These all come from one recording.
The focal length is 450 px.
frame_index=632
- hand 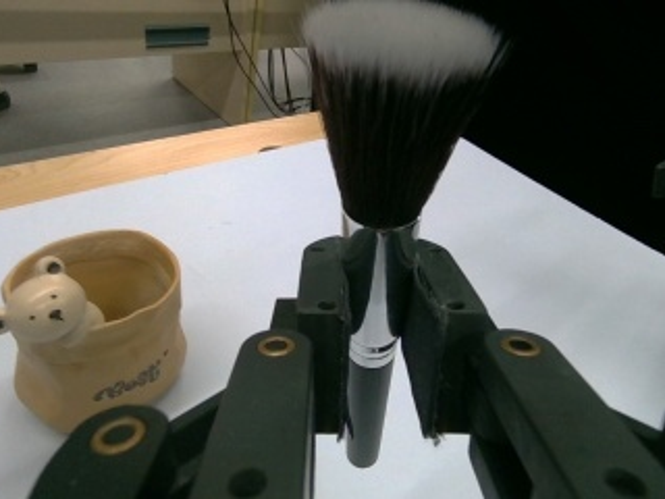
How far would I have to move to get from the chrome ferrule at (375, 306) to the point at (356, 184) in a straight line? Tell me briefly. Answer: It's about 2.8 cm.
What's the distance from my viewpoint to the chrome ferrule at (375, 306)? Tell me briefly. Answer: I'd estimate 9.3 cm.
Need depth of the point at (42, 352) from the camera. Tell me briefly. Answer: The depth is 19.0 cm.
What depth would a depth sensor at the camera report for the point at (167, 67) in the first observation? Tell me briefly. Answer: 214.8 cm from the camera.
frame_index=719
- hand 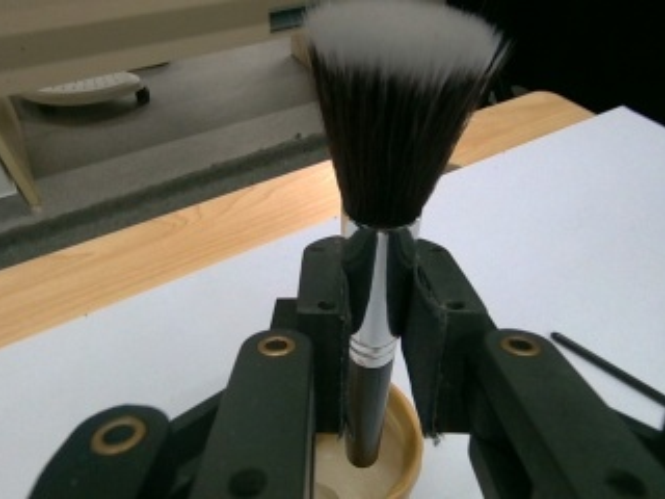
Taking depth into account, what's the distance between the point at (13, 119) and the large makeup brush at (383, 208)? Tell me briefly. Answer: Around 179.6 cm, point to point.
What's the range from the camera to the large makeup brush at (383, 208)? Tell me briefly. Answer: Depth: 8.0 cm.
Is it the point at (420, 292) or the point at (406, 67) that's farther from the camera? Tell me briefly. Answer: I think the point at (420, 292).
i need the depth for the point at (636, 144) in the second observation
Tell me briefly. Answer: Approximately 47.6 cm.
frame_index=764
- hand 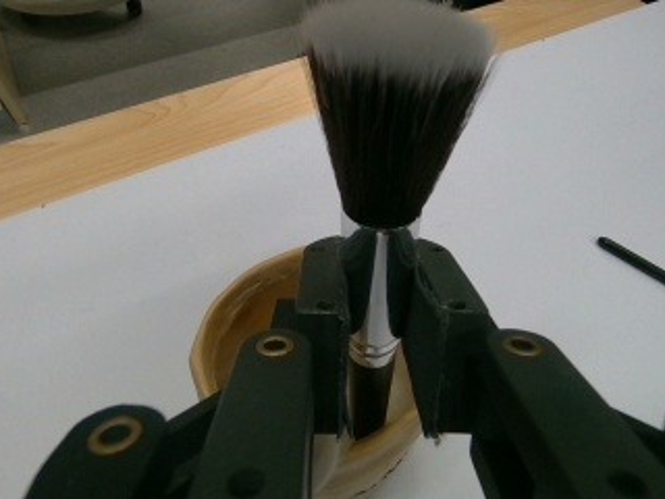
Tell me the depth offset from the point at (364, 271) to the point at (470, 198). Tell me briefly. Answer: 18.6 cm more distance.
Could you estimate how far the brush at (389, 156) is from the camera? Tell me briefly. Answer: Around 7.1 cm.
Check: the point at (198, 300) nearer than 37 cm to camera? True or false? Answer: true
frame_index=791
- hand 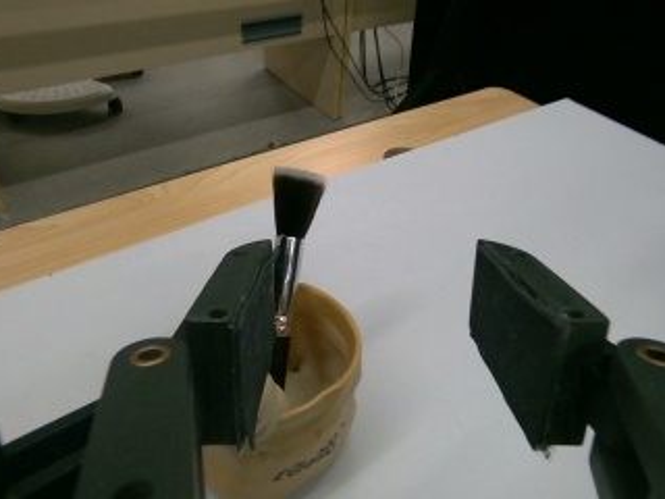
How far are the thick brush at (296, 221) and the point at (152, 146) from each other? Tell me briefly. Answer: Roughly 152.9 cm.
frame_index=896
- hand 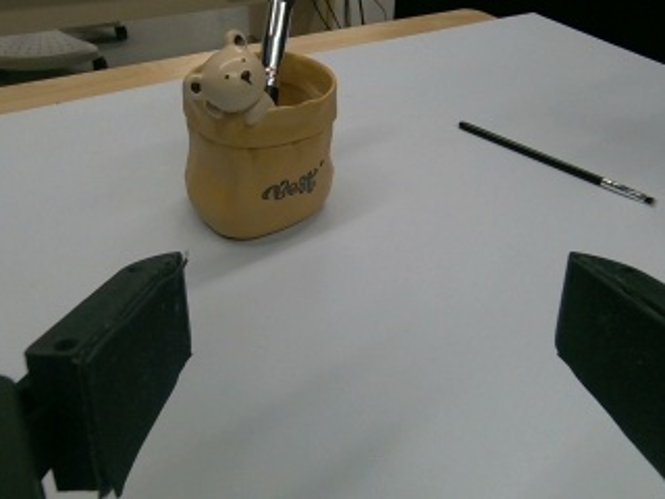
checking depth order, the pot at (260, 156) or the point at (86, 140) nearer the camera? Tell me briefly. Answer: The pot at (260, 156), it seems.
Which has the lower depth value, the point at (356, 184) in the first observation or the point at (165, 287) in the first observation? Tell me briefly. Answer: Pretty sure it's the point at (356, 184) in the first observation.
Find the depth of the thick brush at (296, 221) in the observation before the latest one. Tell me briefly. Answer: It's about 20.3 cm away.
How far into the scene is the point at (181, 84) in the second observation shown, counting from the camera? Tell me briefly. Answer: It's about 182.6 cm away.
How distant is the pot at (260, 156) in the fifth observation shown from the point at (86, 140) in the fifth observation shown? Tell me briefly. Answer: My estimate is 17.0 cm.
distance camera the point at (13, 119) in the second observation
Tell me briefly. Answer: Roughly 146.4 cm.
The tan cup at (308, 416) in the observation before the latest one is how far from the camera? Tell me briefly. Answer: Roughly 17.6 cm.
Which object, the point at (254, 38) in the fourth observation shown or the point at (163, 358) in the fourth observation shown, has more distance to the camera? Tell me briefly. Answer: The more distant is the point at (254, 38) in the fourth observation shown.
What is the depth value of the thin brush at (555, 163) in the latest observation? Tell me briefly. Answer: Around 33.6 cm.
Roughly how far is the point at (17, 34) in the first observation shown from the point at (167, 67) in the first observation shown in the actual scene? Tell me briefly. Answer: 104.9 cm
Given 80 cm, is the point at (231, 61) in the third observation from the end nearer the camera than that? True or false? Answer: false
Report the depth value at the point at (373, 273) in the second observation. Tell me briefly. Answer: It's roughly 8.8 cm from the lens.
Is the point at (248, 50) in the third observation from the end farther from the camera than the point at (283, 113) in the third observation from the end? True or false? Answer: true
